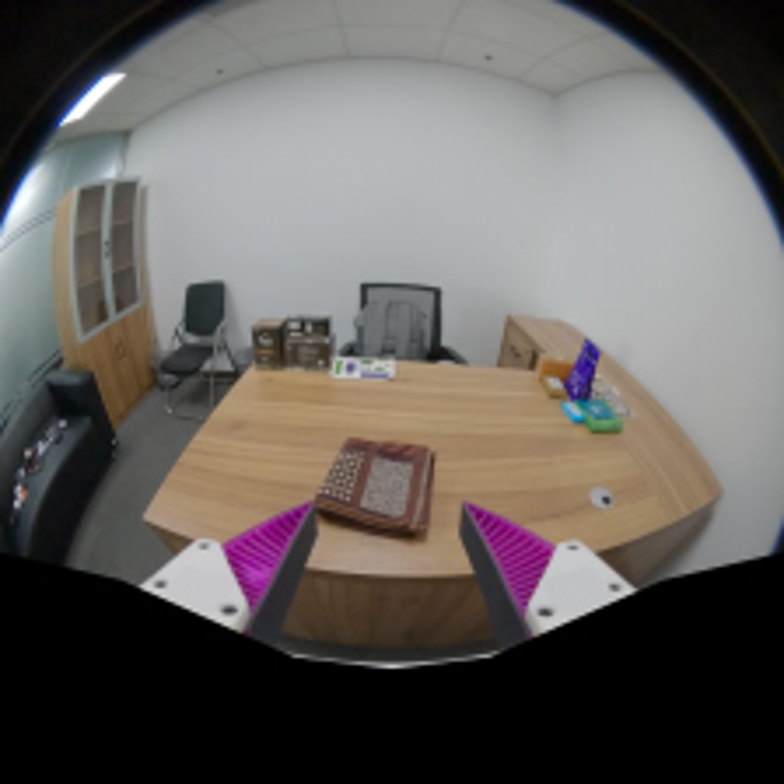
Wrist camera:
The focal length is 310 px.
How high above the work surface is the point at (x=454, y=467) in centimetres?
0.0
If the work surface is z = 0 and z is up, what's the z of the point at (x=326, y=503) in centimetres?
3.5
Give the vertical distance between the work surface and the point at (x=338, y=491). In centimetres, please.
4.0
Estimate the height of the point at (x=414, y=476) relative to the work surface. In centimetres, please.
4.3
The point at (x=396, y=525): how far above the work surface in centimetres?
2.8
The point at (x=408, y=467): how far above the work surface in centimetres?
4.6
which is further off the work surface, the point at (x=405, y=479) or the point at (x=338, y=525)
point at (x=405, y=479)
